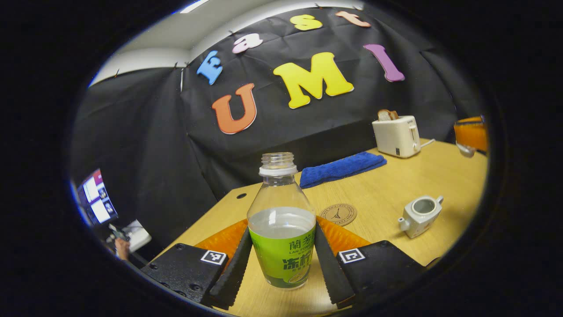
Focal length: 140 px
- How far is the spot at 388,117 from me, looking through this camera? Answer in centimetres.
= 41.4
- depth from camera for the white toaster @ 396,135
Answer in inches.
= 14.3
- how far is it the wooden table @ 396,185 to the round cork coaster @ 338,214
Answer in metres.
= 0.177
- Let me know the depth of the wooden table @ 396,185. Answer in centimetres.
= 26.0
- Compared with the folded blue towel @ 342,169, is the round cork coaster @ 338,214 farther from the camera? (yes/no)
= No.
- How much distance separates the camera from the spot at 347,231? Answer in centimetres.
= 9.4
